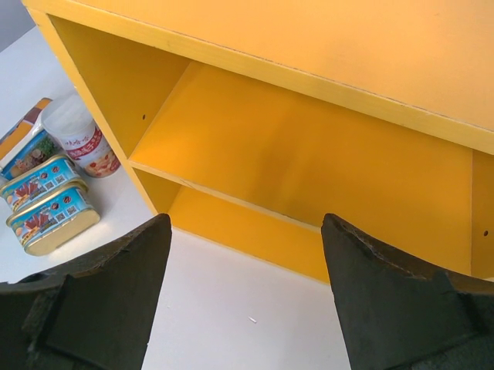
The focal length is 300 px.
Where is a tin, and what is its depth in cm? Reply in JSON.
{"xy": [64, 213], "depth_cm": 39.7}
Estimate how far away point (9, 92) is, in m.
0.54
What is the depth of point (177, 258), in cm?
43.2
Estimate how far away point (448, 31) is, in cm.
14.9
